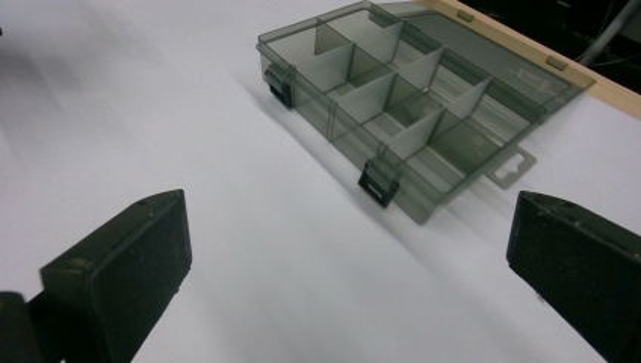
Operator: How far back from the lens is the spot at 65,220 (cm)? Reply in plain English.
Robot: Approximately 20.5 cm.
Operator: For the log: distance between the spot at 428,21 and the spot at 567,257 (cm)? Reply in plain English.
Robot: Just about 38.0 cm.
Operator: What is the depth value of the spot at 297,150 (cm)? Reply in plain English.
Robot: 25.5 cm from the camera.
